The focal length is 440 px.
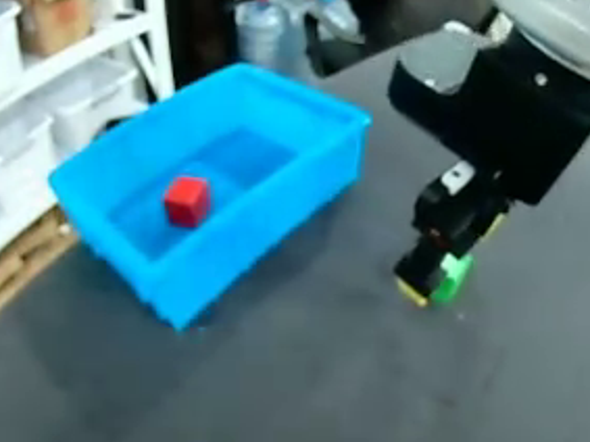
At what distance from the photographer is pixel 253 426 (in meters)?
0.250

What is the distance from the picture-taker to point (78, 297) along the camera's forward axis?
0.327 m

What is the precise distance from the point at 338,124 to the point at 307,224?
0.093m

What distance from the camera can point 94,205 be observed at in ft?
1.219

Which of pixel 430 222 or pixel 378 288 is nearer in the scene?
pixel 430 222

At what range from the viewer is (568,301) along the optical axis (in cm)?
31.2

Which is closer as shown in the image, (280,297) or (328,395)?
(328,395)

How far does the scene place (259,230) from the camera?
1.073 ft

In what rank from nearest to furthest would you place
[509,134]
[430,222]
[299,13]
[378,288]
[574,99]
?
[574,99] → [509,134] → [430,222] → [378,288] → [299,13]

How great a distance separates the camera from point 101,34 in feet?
3.958

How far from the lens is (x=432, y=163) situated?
0.439m

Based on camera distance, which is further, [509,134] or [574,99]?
[509,134]

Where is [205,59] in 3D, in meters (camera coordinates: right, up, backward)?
(-0.392, 0.673, -1.726)

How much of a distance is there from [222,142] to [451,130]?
29.2 cm

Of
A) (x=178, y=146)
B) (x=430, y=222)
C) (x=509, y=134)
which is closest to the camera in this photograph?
(x=509, y=134)

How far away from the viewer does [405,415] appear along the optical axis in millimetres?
251

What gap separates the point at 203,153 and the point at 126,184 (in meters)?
0.089

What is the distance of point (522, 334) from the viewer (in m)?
0.291

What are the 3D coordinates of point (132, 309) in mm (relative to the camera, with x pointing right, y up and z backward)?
(-126, -61, -317)

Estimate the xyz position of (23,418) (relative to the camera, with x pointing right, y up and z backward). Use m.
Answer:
(-0.204, -0.124, -0.251)

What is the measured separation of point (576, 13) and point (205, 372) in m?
0.283

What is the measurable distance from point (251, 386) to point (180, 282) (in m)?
0.081

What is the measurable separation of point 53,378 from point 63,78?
1.470 metres
